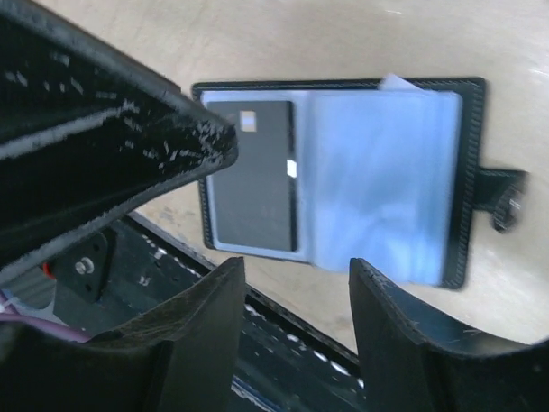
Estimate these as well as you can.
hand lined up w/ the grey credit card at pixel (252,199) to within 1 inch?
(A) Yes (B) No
B

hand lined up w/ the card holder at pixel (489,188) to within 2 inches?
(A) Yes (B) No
B

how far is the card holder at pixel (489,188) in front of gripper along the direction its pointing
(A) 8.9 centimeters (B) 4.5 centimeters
B

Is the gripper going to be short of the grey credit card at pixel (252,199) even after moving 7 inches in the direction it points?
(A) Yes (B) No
B

